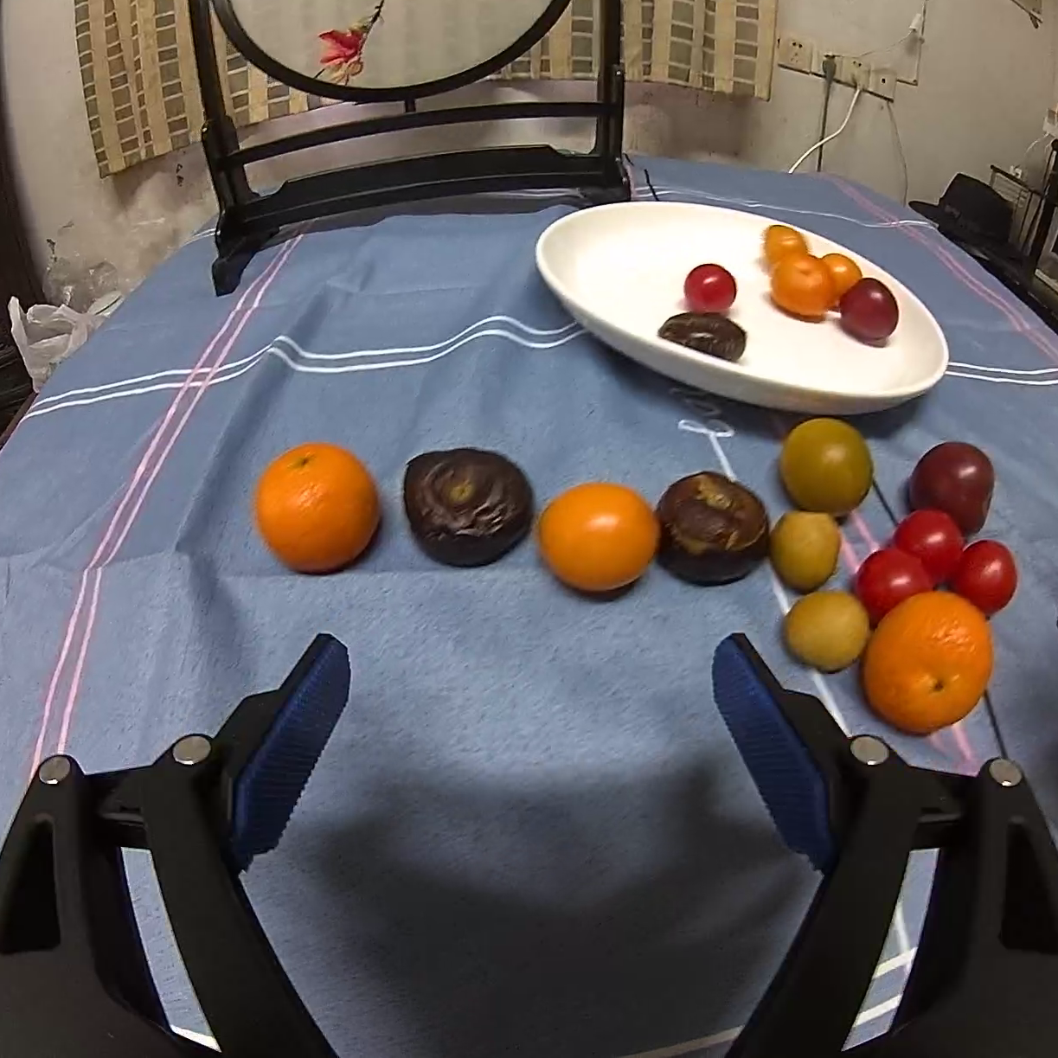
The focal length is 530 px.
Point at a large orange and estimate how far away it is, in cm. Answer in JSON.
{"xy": [928, 657], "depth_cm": 11.5}
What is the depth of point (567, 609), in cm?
17.0
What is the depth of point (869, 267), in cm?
30.0
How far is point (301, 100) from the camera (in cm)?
70.3
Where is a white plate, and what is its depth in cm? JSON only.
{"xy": [616, 263], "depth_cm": 32.3}
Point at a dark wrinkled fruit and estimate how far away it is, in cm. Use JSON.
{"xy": [467, 501], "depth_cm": 17.6}
